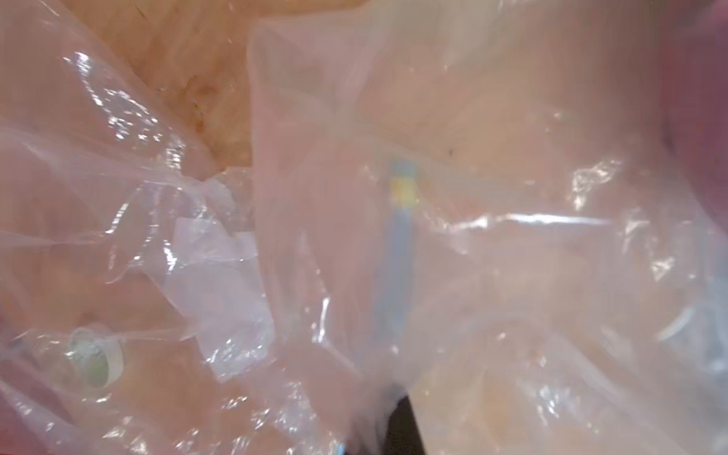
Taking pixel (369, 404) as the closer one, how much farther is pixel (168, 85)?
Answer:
3.6 centimetres
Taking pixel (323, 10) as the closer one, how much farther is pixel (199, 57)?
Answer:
3.4 centimetres
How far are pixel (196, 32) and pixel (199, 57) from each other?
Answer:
1.3 centimetres
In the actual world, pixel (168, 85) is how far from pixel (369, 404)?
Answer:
19.5 centimetres
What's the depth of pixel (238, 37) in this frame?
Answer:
20.4 centimetres
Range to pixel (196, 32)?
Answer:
21.3 centimetres
